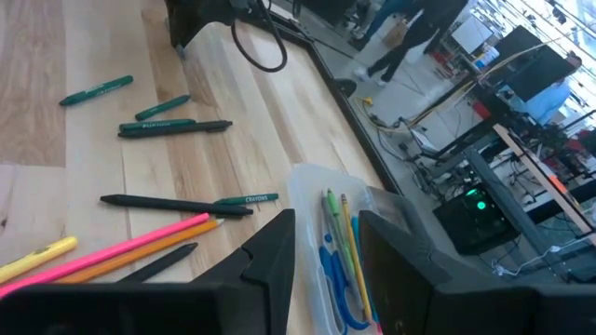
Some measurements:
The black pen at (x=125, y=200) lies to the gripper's left.
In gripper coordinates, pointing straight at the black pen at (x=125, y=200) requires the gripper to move down.
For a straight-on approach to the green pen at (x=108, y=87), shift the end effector 211 millimetres left and 27 millimetres up.
